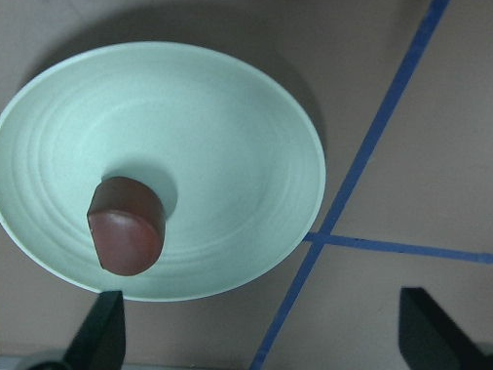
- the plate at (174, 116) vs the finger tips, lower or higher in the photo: higher
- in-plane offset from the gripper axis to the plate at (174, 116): 4.1 centimeters left, then 5.8 centimeters up
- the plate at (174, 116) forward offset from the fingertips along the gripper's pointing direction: 11.2 centimeters
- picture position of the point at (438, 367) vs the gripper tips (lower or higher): lower
